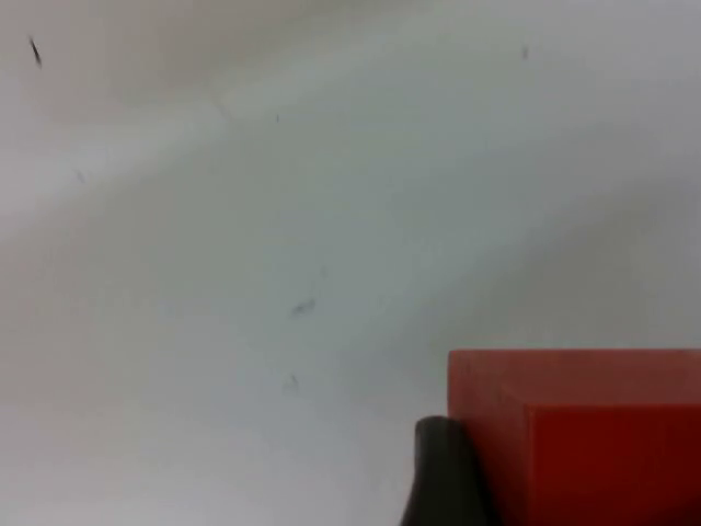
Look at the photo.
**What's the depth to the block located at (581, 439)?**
approximately 8.1 cm

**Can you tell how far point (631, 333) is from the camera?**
approximately 34.2 cm

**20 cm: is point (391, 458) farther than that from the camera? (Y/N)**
Y

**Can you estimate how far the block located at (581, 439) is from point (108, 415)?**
approximately 28.3 cm

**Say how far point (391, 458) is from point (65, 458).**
approximately 15.5 cm

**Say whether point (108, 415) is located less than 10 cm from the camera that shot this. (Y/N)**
N

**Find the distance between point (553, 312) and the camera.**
approximately 34.1 cm

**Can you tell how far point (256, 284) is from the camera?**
approximately 33.4 cm

